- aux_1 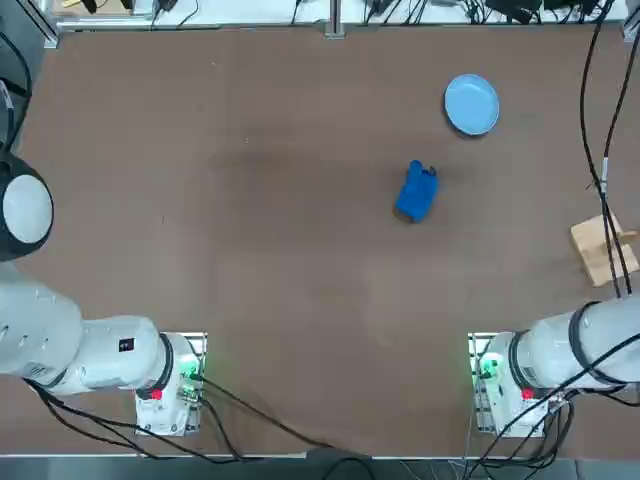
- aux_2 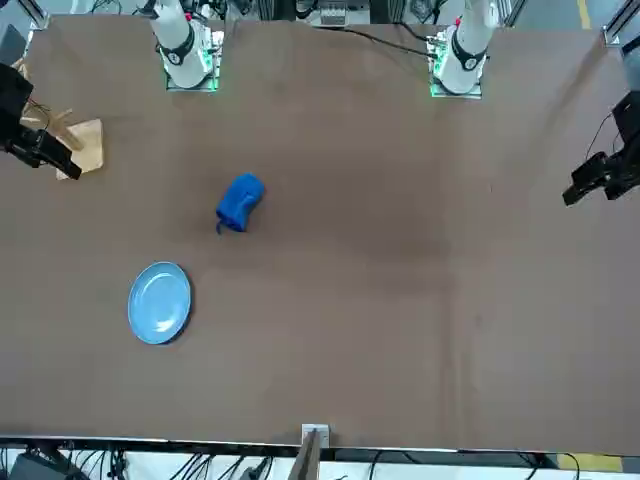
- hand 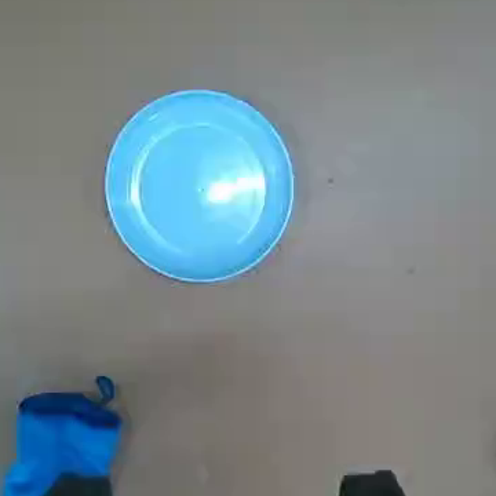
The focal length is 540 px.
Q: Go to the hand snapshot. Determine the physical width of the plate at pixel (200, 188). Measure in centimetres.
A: I'd estimate 19.8 centimeters.
